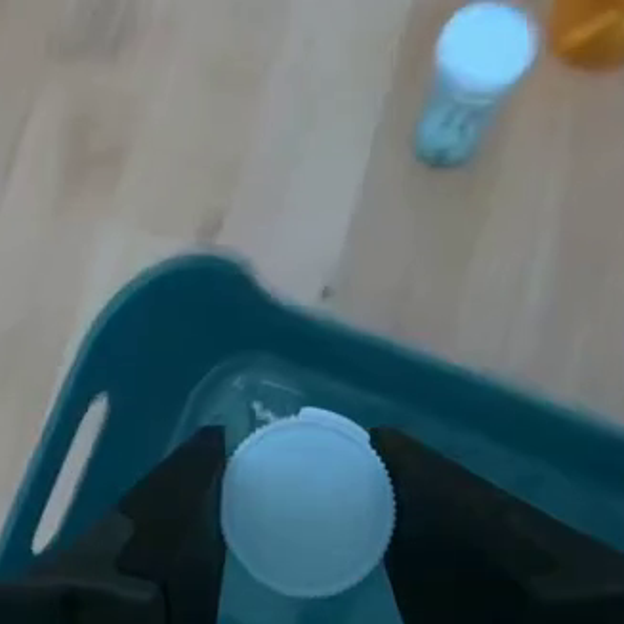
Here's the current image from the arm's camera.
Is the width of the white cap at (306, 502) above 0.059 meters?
No
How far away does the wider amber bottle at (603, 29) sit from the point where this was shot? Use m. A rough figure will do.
0.21 meters
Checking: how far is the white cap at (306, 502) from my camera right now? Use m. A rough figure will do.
0.09 meters
